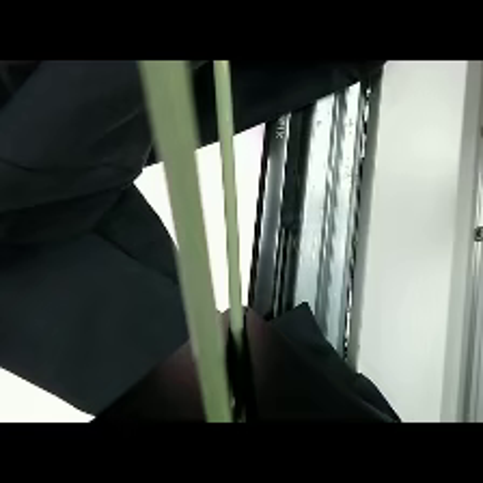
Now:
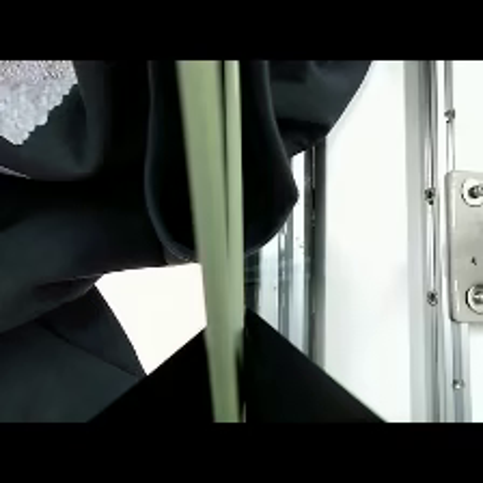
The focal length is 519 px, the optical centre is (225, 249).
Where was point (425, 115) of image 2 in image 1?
out of view
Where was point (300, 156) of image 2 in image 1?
[355, 86]
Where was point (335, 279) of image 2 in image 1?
[380, 208]
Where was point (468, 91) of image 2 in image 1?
out of view
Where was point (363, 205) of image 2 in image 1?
[415, 138]
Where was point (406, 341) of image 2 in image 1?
[448, 274]
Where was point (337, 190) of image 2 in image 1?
[389, 122]
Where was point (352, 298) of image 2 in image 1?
[396, 228]
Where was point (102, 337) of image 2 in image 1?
[156, 246]
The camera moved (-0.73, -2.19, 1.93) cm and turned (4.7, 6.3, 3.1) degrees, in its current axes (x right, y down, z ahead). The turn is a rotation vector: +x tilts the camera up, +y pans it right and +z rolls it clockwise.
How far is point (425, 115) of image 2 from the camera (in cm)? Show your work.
In image 1: out of view, so can't triangulate
Depth by eye ≈ 36.3 cm
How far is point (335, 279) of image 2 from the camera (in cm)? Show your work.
In image 1: (380, 208)
Lens distortion: small
With the camera's turn undone = (380, 208) rotated by (-4.7, -6.3, -3.1) degrees = (318, 245)
Parallax in y = 245 - 279 = -34 px
Pixels from centre = 245 - 249 = -4 px
Depth = (focal length * move down - pixels from centre * move ahead) / parallax = (519 * (-2.19) - (-4) * 1.93) / (-34) = (-1136.61 - (-7.72)) / (-34) = -1128.89 / (-34) = 33.2 cm
